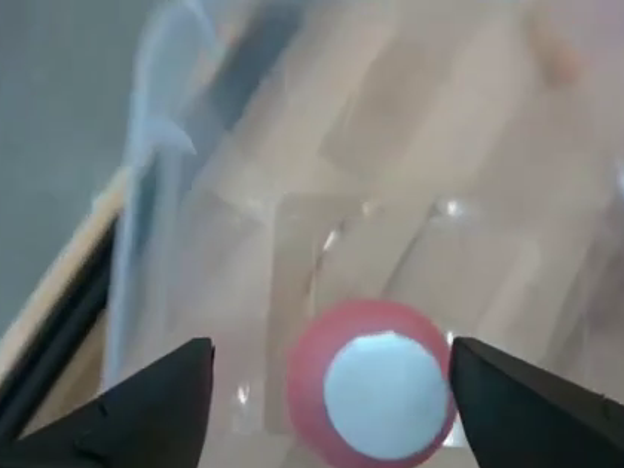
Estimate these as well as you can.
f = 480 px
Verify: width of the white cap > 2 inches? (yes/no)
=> no
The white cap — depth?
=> 4.3 inches
